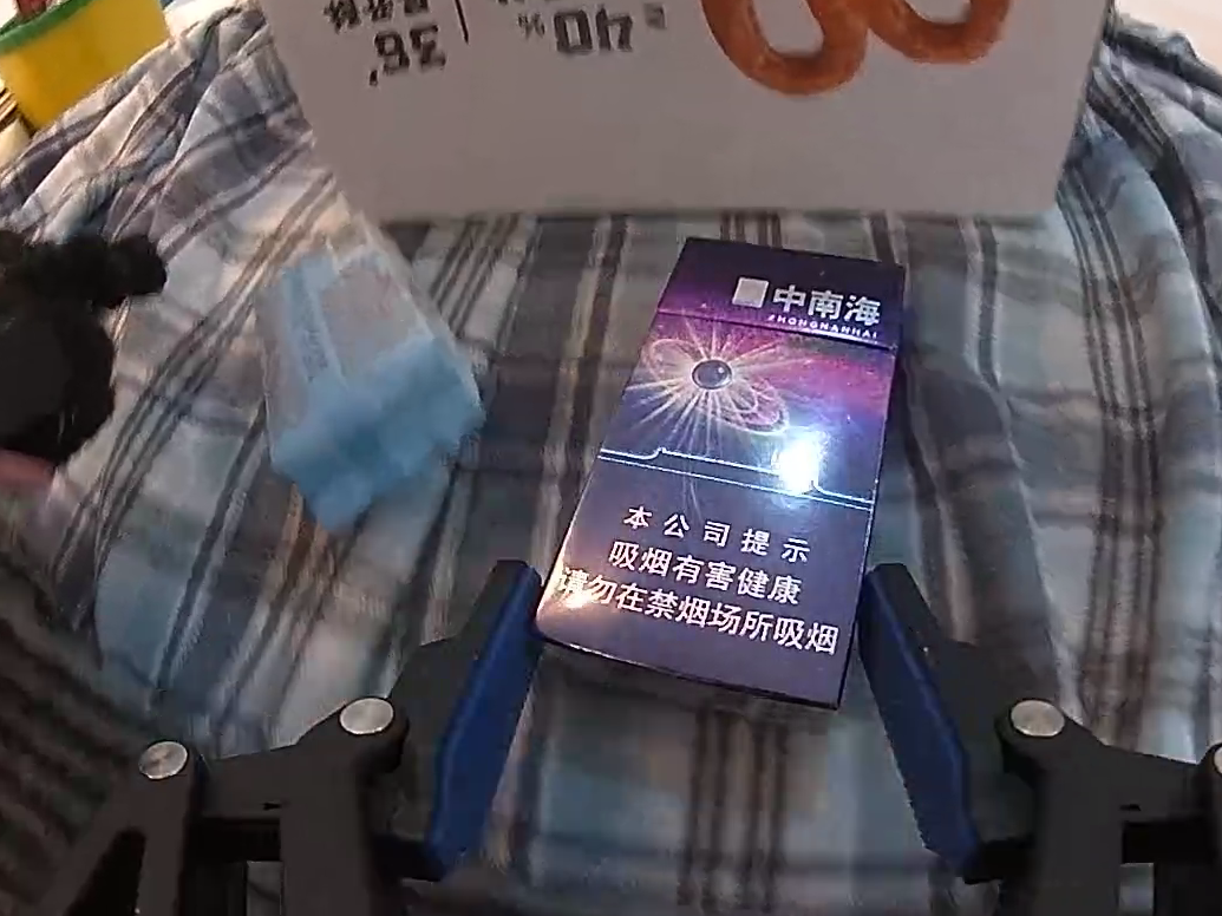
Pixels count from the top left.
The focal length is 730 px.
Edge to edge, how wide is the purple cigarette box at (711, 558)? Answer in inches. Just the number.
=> 1.8
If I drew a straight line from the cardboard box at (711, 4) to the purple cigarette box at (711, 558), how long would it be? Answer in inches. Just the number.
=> 4.6
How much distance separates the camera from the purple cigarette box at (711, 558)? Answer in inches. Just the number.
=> 4.1
